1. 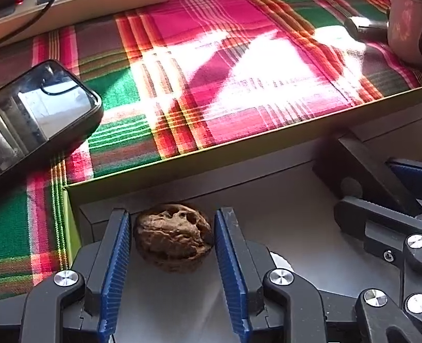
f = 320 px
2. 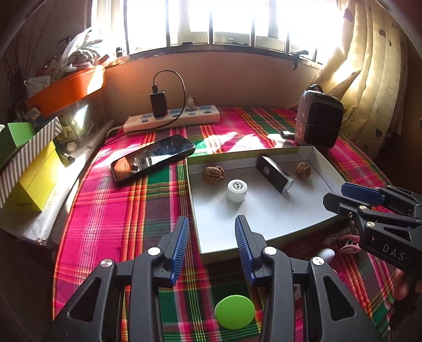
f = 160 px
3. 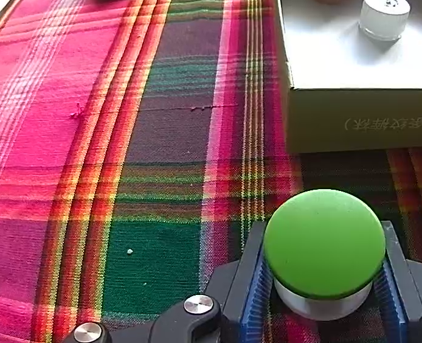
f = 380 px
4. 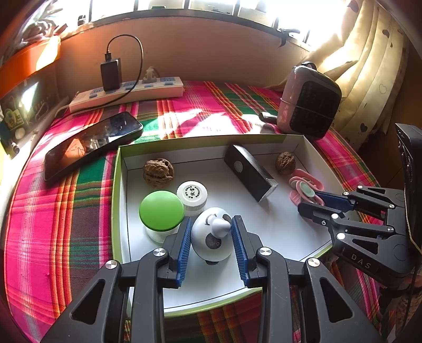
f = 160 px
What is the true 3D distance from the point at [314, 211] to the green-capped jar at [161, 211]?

145mm

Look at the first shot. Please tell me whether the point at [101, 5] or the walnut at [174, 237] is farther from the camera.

The point at [101, 5]

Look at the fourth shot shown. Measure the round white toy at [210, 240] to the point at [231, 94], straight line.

357mm

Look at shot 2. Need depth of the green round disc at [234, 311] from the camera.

100mm

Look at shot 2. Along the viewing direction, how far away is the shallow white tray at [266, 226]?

191mm

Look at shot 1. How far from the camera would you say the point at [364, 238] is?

128mm

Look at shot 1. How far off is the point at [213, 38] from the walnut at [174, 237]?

166mm

